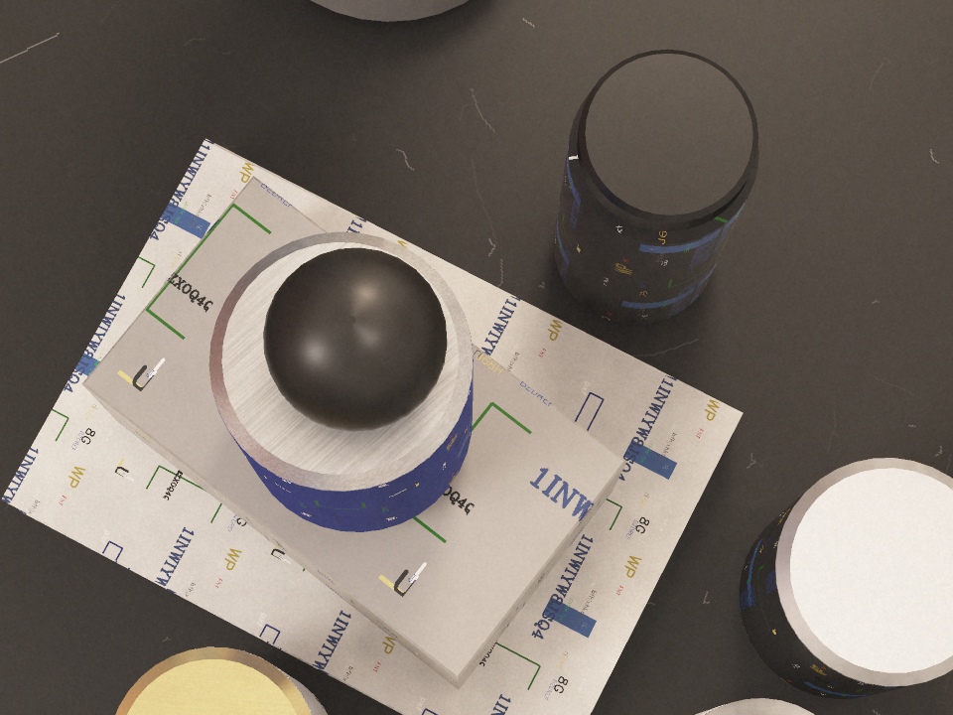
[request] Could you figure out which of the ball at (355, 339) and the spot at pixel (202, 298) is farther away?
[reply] The spot at pixel (202, 298).
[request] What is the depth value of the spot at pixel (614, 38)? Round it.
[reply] Approx. 88 cm.
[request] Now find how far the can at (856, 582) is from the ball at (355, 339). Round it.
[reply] Approx. 23 cm.
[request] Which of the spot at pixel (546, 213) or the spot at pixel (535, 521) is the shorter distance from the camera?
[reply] The spot at pixel (535, 521).
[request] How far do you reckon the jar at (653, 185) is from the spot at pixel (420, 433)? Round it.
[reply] Approx. 13 cm.
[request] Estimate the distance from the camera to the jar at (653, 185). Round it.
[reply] Approx. 71 cm.
